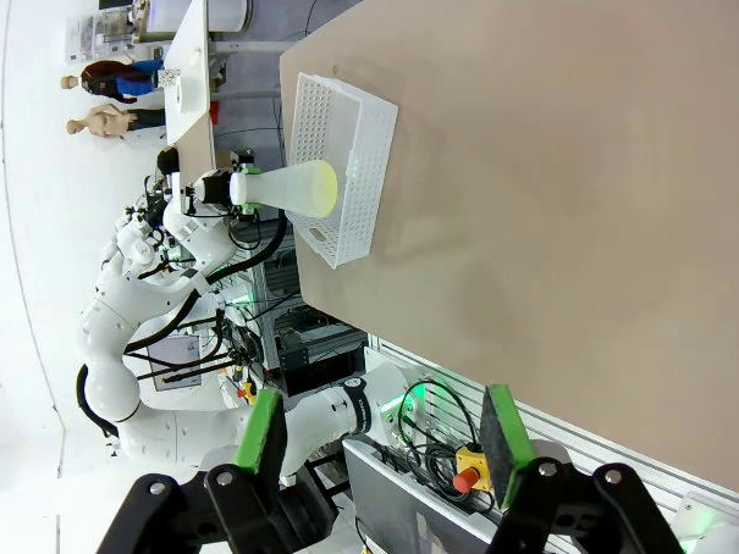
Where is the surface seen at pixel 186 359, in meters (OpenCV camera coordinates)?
(-1.172, 0.523, 2.636)

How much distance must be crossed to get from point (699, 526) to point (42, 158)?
5.10 m

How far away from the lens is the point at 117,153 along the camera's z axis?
4.01m

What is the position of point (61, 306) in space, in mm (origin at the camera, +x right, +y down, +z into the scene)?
(-3279, 302, 3920)

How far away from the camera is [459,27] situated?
500 mm

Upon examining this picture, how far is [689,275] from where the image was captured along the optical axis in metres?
0.33

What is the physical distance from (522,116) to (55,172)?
4697 mm

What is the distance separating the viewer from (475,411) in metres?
0.82

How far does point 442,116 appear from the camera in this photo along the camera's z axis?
0.56 metres

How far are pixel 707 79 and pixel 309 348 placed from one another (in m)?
2.01

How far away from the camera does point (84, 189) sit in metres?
3.87

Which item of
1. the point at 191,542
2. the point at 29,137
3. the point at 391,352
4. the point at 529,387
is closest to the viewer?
the point at 191,542

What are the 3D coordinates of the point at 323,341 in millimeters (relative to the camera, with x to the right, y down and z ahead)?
(-236, 325, 2225)

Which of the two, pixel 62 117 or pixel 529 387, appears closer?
pixel 529 387

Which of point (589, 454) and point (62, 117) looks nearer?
point (589, 454)

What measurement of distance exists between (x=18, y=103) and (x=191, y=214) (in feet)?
14.11

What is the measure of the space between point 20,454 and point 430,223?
206.29 inches

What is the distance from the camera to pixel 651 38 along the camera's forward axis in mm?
309

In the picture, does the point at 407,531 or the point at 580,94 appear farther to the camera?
the point at 407,531

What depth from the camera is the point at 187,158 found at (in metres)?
2.02

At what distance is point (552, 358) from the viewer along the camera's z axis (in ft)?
1.60

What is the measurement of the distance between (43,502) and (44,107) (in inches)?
150.81

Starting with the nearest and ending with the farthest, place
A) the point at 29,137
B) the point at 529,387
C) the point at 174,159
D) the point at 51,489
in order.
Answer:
the point at 529,387
the point at 174,159
the point at 51,489
the point at 29,137
